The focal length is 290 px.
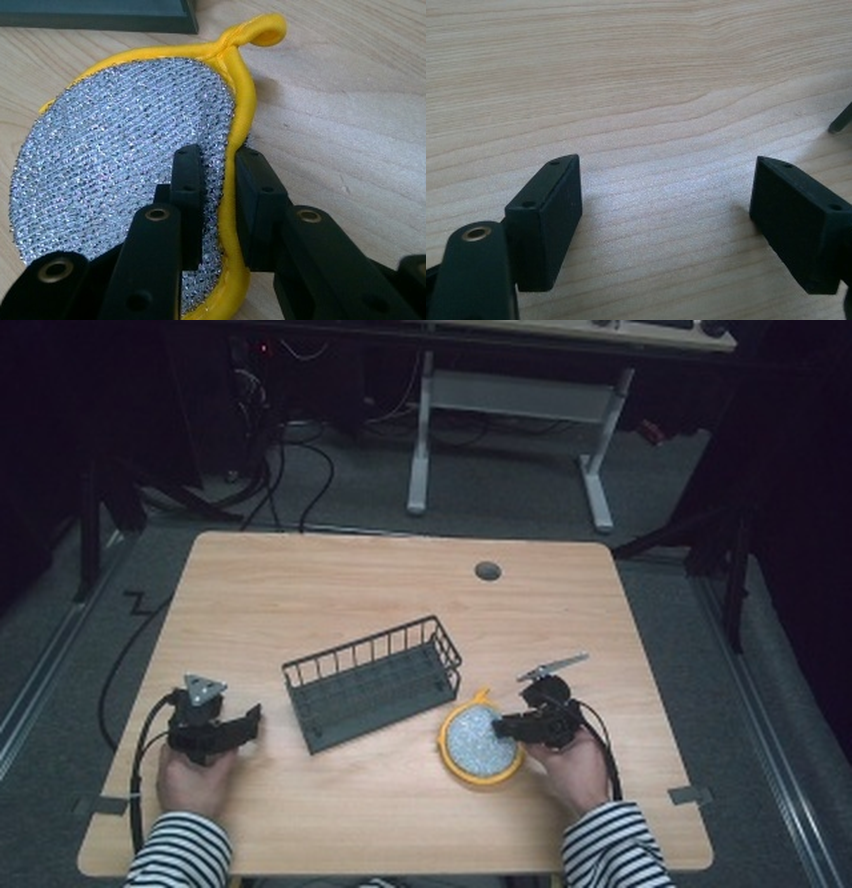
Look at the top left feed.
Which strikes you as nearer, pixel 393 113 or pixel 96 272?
pixel 96 272

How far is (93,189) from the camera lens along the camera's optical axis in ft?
0.314

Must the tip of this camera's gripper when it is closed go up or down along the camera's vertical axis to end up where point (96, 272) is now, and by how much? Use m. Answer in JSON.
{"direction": "down", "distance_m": 0.018}

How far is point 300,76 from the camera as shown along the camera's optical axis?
0.437ft

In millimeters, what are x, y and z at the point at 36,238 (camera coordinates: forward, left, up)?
(96, 61, -27)

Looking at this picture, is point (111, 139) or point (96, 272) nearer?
point (96, 272)

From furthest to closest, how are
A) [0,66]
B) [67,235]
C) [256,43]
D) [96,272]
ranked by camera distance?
1. [0,66]
2. [256,43]
3. [67,235]
4. [96,272]

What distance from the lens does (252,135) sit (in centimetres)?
13.1

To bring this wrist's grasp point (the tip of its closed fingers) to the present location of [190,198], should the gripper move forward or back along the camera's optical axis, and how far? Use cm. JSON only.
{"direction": "back", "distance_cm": 3.8}

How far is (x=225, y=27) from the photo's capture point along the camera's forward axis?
0.146 meters

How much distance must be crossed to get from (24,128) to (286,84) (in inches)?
5.63

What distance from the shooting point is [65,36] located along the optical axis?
6.51 inches

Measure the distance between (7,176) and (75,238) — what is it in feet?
0.295

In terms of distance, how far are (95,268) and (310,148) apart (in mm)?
97

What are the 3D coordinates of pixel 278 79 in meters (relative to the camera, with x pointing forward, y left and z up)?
(0.135, -0.030, 0.037)

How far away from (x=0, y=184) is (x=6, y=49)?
0.087m

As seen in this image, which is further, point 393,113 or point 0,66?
point 0,66

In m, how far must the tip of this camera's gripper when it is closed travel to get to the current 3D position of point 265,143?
0.031

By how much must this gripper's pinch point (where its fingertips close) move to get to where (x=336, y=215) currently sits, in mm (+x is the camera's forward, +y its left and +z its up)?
(5, -48, -16)

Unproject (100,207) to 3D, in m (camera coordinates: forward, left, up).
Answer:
(0.095, 0.038, -0.016)

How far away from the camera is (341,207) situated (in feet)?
0.389

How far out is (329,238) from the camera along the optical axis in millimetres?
65

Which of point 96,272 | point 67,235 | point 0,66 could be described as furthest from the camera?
point 0,66

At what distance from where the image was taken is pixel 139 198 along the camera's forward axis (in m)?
0.095

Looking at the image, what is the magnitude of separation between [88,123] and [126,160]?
0.069 ft

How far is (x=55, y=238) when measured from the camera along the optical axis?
9.5cm

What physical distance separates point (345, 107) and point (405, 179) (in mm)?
36
